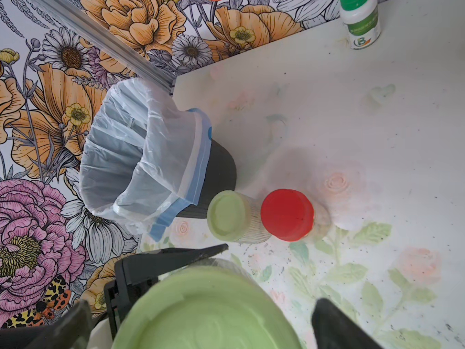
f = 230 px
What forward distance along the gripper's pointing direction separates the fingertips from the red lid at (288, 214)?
About 20.6 centimeters.

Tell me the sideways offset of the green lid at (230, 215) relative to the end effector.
4.5 centimeters right.

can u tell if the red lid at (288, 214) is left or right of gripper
Right.

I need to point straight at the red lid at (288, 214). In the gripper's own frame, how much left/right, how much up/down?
11.9 centimeters right; 10.0 centimeters down.

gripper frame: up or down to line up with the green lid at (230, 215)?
Down.

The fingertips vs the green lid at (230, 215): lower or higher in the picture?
Lower.

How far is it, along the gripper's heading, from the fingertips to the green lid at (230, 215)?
About 25.5 centimeters.

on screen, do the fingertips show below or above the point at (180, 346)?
Above.

